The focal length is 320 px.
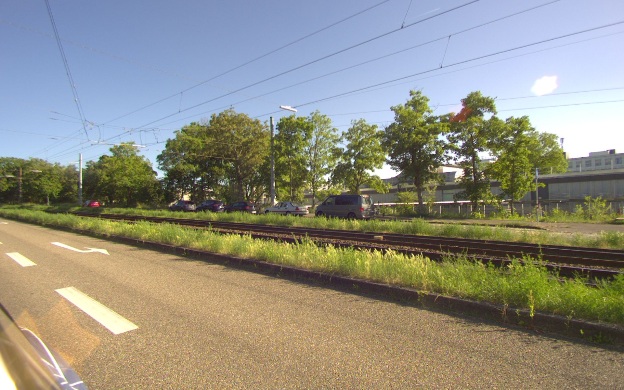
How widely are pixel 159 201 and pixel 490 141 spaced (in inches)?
2300

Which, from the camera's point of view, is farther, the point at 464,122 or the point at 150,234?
the point at 464,122

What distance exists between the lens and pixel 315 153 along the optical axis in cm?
3971

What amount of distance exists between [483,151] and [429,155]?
15.5 feet

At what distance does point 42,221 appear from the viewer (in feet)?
68.4

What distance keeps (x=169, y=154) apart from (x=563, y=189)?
166 feet

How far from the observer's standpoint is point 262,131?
43973 mm

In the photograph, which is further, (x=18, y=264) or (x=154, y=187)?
(x=154, y=187)

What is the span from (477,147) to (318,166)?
19866 millimetres

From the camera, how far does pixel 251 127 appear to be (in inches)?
1504

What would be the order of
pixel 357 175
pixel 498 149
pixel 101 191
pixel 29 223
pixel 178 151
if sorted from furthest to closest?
pixel 101 191
pixel 178 151
pixel 357 175
pixel 498 149
pixel 29 223

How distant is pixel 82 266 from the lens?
7.35 m

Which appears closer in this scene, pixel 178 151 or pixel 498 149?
pixel 498 149

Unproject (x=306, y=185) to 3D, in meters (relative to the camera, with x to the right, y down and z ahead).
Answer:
(-0.08, -1.19, 45.93)

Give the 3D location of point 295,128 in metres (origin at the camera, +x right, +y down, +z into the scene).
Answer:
(-1.34, -7.10, 36.18)

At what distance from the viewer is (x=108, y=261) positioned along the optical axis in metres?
8.09

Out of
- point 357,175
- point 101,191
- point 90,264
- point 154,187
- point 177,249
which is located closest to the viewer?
point 90,264

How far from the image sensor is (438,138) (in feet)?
87.0

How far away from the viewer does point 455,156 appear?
2605cm

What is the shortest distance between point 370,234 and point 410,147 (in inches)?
545

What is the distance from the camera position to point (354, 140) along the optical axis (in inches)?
1386

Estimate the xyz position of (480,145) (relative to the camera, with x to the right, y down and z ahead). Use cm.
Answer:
(1395, -380, 2612)

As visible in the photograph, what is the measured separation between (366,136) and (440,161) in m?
10.8
